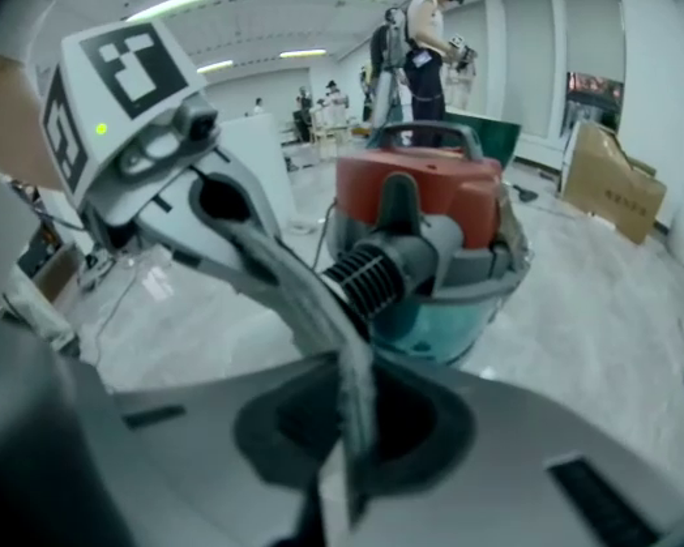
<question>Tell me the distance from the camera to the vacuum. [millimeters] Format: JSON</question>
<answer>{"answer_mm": 147}</answer>
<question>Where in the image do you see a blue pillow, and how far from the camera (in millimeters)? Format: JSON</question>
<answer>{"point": null, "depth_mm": null}</answer>
